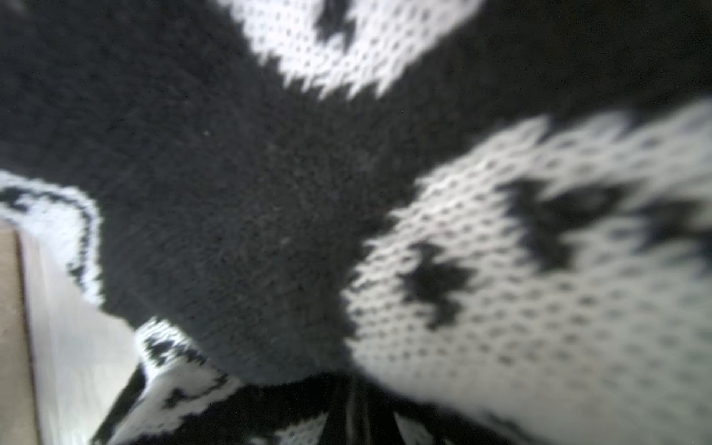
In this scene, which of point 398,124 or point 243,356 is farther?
point 243,356

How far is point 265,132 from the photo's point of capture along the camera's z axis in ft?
0.188

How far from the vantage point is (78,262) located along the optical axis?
3.30 inches

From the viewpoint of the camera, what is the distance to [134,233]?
0.231 ft

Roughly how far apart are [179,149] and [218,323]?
0.145 ft

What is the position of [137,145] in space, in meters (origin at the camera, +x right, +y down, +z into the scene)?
(-0.054, -0.017, 0.061)

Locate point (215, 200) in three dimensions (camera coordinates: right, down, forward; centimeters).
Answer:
(-3.4, -0.5, 6.1)

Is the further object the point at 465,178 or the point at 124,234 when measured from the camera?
the point at 124,234

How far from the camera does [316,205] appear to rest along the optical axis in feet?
0.188

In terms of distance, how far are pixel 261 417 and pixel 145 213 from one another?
0.064 meters

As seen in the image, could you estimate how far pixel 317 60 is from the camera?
5.3cm

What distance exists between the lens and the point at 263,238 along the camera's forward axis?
60 mm

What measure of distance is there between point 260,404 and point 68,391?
0.324 m

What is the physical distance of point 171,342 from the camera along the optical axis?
0.289 feet

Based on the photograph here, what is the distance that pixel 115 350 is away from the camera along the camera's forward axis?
8.03 inches

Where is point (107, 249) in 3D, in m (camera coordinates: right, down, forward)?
(-0.077, 0.008, 0.077)

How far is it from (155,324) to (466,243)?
106mm

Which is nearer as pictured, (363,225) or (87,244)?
(363,225)

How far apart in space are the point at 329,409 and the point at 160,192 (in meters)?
0.069

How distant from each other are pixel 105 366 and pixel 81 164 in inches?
9.50

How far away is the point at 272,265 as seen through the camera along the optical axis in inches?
2.39
